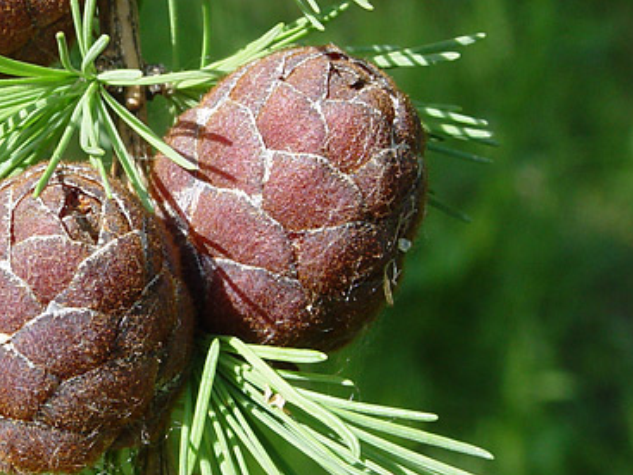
As far as I can tell, the pine cone at 54,323 is 18 centimetres from the camera.
